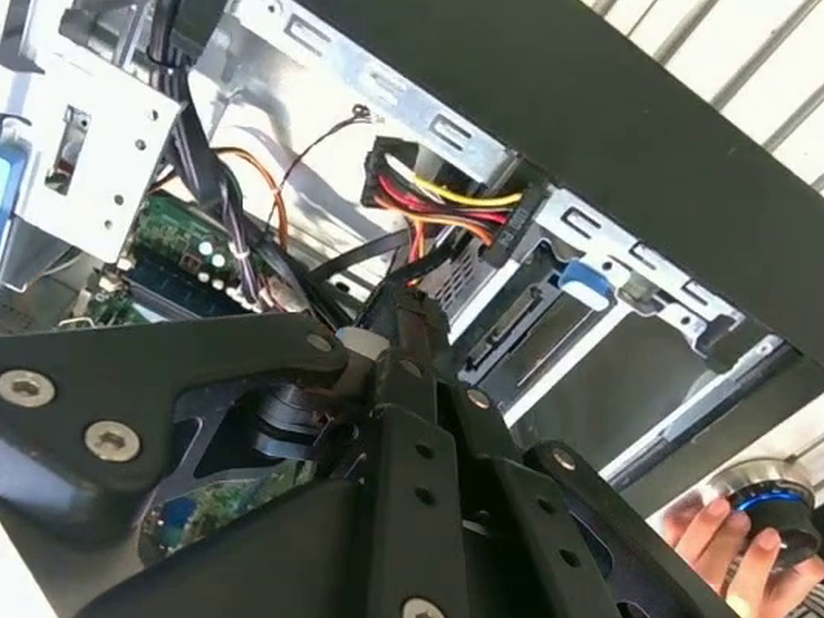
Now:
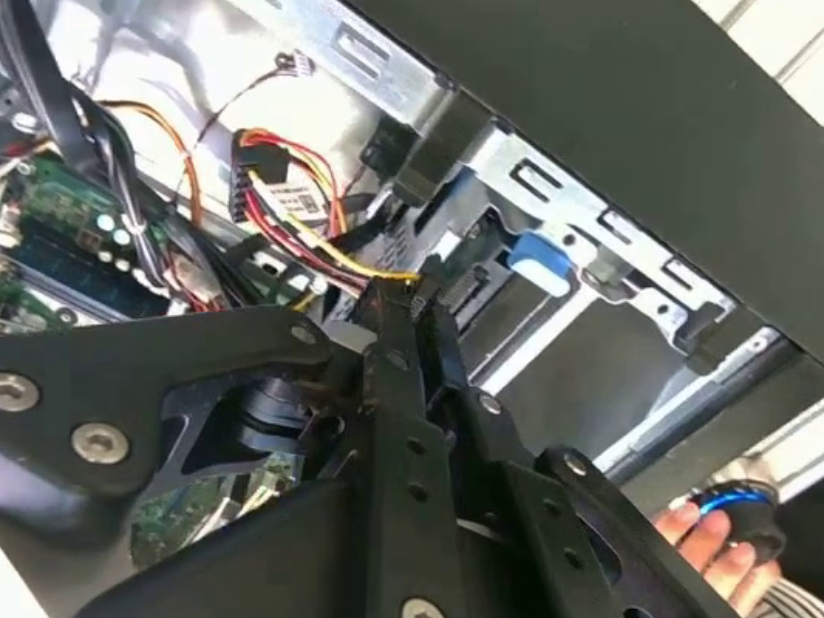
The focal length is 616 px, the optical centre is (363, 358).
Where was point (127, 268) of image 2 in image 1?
[222, 286]
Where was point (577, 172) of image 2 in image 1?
[612, 215]
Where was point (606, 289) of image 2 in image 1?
[639, 304]
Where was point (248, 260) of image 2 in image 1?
[326, 280]
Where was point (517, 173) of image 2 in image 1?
[566, 218]
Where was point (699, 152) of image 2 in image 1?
[707, 200]
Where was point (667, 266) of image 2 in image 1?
[686, 286]
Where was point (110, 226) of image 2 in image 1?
[209, 251]
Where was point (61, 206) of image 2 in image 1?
[167, 234]
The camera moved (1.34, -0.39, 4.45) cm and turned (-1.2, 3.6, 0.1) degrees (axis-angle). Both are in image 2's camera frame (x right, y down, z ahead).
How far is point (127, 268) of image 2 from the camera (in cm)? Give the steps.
In image 1: (222, 286)
Lens distortion: small
Without the rotation = (222, 286) rotated by (1.2, -3.6, -0.1) degrees = (180, 272)
Parallax in x = 180 − 127 = 53 px
Pixels from centre = 180 − 363 = -183 px
Depth = (focal length × move right − pixels from centre × move ahead) / parallax = (616 × 1.34 − (-183) × 4.45) / 53 = (825.44 − (-814.35)) / 53 = 1639.79 / 53 = 30.9 cm
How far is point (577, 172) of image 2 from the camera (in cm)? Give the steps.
In image 1: (612, 215)
Lens distortion: small
Without the rotation = (612, 215) rotated by (1.2, -3.6, -0.1) degrees = (569, 204)
Parallax in y = 204 − 172 = 32 px
Pixels from centre = 204 − 358 = -154 px
Depth = (focal length × move down − pixels from centre × move ahead) / parallax = (616 × (-0.39) − (-154) × 4.45) / 32 = (-240.24 − (-685.3)) / 32 = 445.06 / 32 = 13.9 cm
